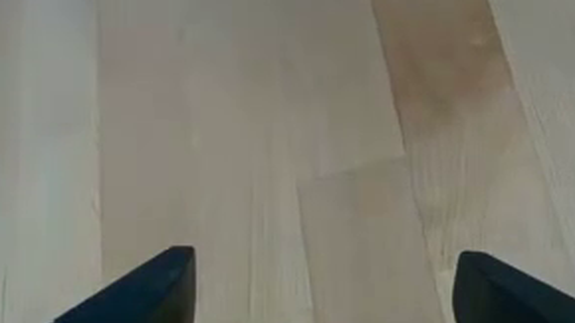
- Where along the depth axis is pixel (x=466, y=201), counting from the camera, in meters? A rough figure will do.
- 0.25 meters
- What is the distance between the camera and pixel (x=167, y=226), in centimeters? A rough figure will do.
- 28 centimeters
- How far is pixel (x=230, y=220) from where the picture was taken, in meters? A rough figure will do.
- 0.27 meters
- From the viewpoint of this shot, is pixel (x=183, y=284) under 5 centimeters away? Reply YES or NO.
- NO
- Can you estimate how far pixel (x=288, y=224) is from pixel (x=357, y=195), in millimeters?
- 31 millimeters
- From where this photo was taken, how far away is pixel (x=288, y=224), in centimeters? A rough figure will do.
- 26 centimeters
